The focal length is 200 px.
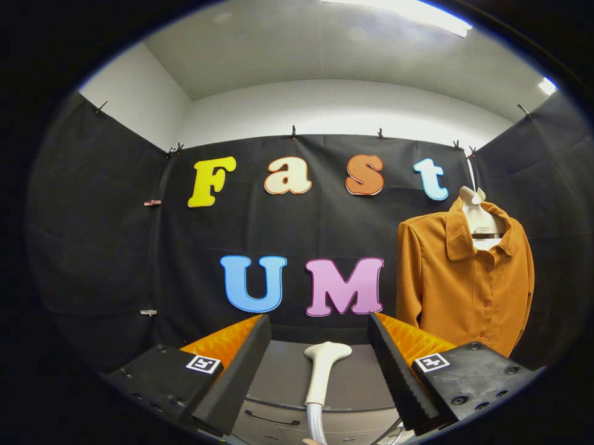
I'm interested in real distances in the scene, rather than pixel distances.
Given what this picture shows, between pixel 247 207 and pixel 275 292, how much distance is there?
479mm

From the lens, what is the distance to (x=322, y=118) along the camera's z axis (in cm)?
112.1

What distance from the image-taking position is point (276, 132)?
110.0 centimetres

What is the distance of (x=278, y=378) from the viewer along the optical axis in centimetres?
30.8

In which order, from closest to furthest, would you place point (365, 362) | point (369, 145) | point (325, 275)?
point (365, 362) → point (325, 275) → point (369, 145)

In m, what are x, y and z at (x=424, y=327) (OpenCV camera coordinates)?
(0.249, 0.244, 0.294)

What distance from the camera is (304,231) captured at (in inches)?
36.29

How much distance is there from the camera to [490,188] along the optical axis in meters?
0.729

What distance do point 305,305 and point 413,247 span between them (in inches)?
25.02

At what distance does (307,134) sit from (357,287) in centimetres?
95.8

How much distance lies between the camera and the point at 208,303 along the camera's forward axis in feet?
3.010

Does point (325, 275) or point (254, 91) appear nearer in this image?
point (325, 275)

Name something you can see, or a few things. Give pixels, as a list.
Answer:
- black cloth wall (106, 247)

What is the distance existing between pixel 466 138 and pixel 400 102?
0.599 m

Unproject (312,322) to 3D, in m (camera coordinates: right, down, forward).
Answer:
(0.060, 0.522, 0.813)

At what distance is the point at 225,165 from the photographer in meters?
1.043

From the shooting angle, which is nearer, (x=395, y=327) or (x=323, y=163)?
(x=395, y=327)

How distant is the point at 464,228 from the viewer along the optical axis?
30.9 cm
